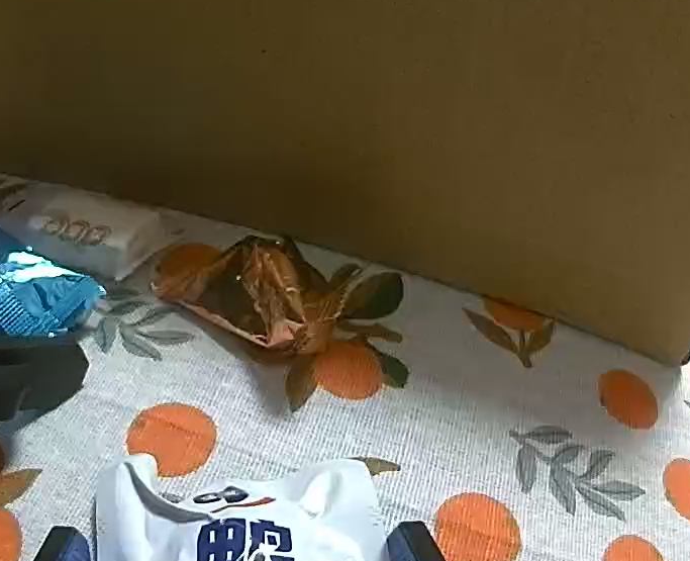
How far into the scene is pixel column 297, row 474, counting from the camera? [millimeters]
Its depth is about 128 millimeters.
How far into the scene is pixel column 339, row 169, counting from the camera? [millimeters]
Its depth is about 174 millimeters.
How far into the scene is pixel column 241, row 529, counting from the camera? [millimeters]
Its depth is about 103 millimeters.
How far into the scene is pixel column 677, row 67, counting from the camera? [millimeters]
Its depth is about 123 millimeters.
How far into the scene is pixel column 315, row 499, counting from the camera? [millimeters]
Its depth is about 121 millimeters.
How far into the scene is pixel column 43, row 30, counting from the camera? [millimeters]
Its depth is about 166 millimeters.
